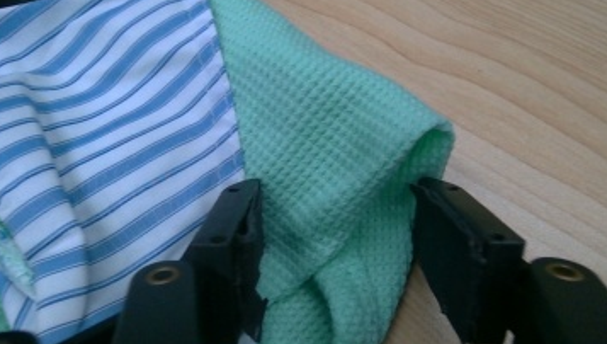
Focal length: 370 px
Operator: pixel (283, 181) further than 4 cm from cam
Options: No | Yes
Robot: Yes
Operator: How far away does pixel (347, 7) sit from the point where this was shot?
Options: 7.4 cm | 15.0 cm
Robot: 15.0 cm
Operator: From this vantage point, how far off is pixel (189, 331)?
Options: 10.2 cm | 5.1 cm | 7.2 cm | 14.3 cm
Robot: 5.1 cm
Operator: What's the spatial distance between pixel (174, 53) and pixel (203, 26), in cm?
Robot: 1.2 cm
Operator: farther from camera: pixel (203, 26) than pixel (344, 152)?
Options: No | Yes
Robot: Yes
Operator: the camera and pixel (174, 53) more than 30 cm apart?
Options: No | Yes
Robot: No
